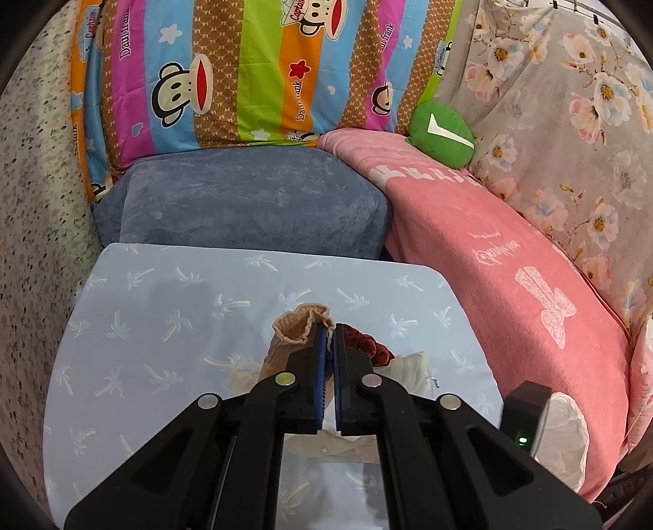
what is distance of the tan stocking near (300,326) to the camera
12.9cm
What distance separates the blue-grey cushion near (253,200) from the camera?
52.3cm
How far is the spot at pixel (474,353) from where the picture was taken?
35.6cm
Is the spot at pixel (227,171) more in the foreground than the spot at pixel (344,149)?
yes
Going by depth from the camera, is the spot at pixel (267,265) the nearer one relative to the spot at pixel (375,179)?
yes
